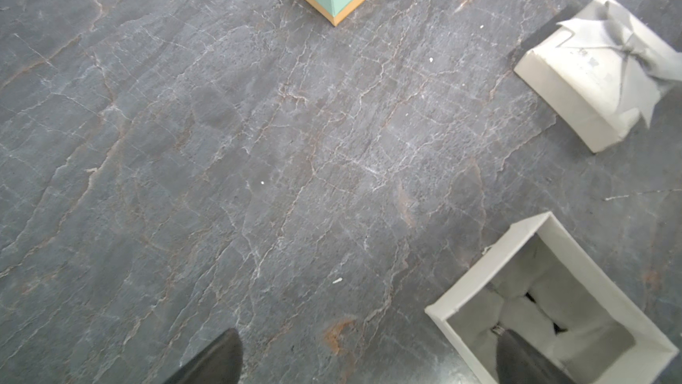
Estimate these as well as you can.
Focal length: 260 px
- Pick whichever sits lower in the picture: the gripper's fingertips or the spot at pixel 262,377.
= the spot at pixel 262,377
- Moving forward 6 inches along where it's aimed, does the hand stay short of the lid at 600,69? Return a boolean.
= false
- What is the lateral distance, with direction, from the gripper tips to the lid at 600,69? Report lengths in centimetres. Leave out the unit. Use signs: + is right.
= 13.9
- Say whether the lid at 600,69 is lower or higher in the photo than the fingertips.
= higher
